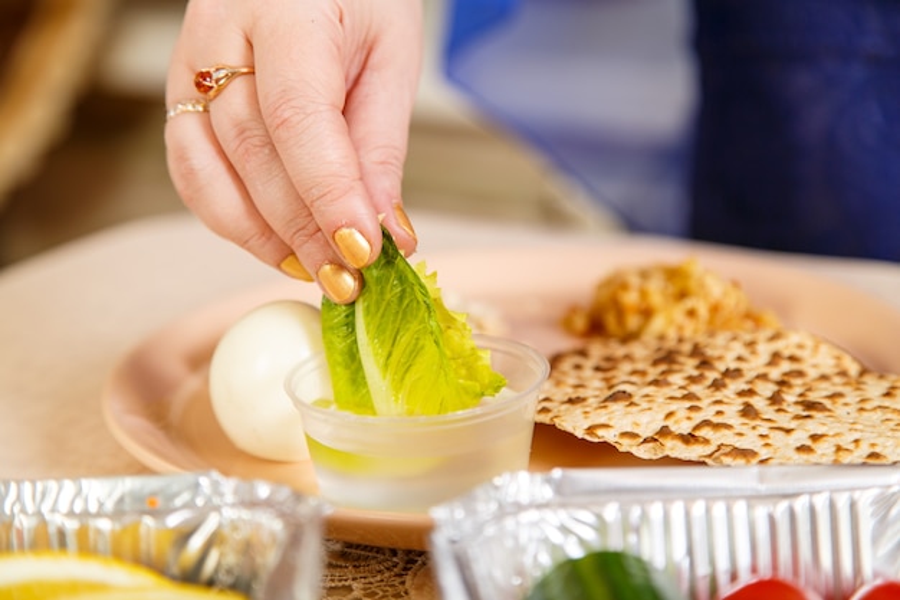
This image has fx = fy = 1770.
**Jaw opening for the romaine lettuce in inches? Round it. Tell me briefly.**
The romaine lettuce: about 2 inches.

